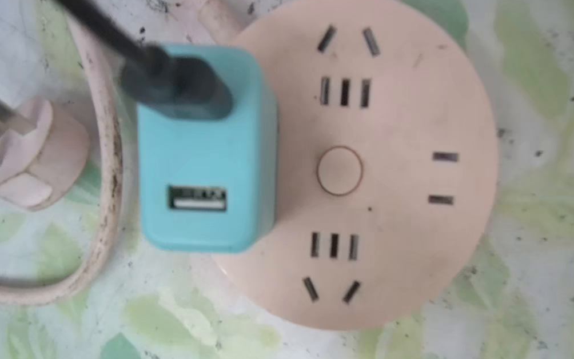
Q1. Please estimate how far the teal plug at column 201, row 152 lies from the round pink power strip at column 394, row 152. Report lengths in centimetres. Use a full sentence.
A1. As the crow flies, the teal plug at column 201, row 152 to the round pink power strip at column 394, row 152 is 6.7 centimetres.

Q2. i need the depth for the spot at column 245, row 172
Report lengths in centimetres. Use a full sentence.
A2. The spot at column 245, row 172 has a depth from the camera of 8.2 centimetres.

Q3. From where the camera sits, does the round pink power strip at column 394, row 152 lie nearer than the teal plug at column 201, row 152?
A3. Nope

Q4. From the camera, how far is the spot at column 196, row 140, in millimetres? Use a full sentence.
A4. Along the camera's viewing axis, the spot at column 196, row 140 is 82 millimetres out.

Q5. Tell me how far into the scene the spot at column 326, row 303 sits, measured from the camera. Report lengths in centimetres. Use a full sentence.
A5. Relative to the camera, the spot at column 326, row 303 sits at a depth of 12.5 centimetres.

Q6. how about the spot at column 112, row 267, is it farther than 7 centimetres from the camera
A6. Yep

